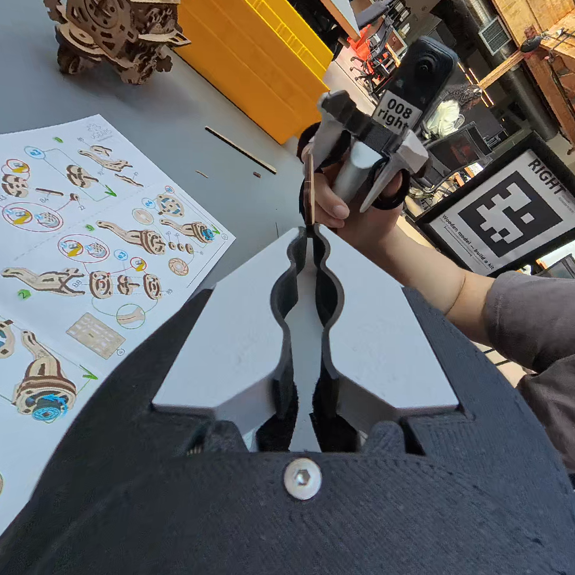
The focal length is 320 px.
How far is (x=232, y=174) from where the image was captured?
329 mm

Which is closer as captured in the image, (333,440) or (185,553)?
(185,553)

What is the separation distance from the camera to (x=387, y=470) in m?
0.053

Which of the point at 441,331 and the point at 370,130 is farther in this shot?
the point at 370,130

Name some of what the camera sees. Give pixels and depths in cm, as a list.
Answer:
- yellow bin [220, 0]: 31.3 cm
- framed marker sign [508, 214]: 68.3 cm
- open instruction booklet [76, 247]: 18.8 cm
- partly built wooden model [113, 16]: 22.4 cm

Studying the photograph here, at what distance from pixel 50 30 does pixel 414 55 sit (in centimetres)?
30.1

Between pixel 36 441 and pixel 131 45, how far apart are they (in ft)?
0.951

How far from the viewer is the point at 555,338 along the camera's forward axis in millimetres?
347

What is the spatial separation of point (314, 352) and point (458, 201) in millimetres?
642

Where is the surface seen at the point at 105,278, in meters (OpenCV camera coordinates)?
(-0.101, -0.007, 0.190)

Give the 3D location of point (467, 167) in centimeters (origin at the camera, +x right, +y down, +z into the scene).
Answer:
(176.5, -117.7, 286.0)

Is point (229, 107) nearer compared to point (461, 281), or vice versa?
point (229, 107)

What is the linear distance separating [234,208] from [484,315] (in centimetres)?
34.2

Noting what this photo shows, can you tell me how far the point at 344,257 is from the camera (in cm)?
10.7

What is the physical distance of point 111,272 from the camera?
0.636 ft

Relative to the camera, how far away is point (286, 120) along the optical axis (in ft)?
1.322

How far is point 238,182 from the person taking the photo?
1.079ft

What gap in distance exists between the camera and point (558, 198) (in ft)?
2.035
